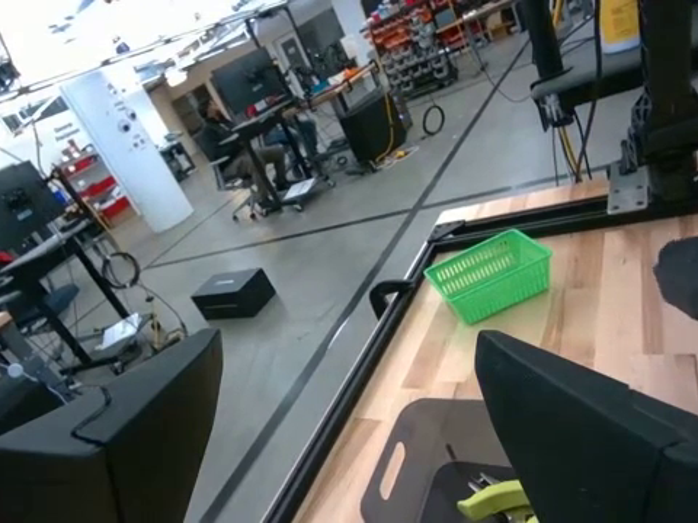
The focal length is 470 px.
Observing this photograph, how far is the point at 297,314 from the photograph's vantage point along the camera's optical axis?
2.68m

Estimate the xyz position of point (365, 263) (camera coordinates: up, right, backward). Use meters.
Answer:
(-0.014, 0.092, -2.829)

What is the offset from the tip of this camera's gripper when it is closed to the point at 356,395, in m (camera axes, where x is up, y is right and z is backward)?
(-0.154, 0.009, -0.504)

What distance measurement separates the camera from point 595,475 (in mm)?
72

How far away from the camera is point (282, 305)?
9.364 feet

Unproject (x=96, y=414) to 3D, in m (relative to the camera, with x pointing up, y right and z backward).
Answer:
(-0.022, -0.035, -0.063)

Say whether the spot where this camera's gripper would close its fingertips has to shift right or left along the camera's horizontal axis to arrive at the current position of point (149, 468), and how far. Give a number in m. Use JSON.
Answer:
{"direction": "left", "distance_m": 0.030}

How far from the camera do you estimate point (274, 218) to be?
14.578ft

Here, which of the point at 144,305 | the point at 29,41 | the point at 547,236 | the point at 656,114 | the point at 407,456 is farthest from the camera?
the point at 29,41

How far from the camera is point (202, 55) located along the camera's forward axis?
4934 millimetres

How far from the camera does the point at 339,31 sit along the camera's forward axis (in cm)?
460.8

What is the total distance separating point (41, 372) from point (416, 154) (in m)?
3.23

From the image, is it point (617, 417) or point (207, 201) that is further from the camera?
point (207, 201)

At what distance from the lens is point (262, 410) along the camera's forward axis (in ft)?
6.76

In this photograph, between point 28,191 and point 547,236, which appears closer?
point 547,236

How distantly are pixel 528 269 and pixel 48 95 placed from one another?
506.4cm

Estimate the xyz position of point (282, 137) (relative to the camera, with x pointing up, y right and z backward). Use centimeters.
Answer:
(115.4, -62.3, -435.8)

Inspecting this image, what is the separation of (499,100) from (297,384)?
3.28 meters

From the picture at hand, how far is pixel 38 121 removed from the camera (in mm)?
4268

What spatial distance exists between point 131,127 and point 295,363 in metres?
3.34

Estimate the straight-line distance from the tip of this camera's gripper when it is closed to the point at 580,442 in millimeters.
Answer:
50

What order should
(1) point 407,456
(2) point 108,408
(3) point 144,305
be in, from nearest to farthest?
(2) point 108,408
(1) point 407,456
(3) point 144,305

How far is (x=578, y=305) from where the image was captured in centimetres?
58.7

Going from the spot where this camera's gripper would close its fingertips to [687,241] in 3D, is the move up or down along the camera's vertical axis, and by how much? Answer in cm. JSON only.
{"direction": "up", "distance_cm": 3.5}

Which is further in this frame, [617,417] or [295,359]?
[295,359]

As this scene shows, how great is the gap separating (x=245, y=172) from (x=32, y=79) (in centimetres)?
222.5

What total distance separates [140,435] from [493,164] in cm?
329.0
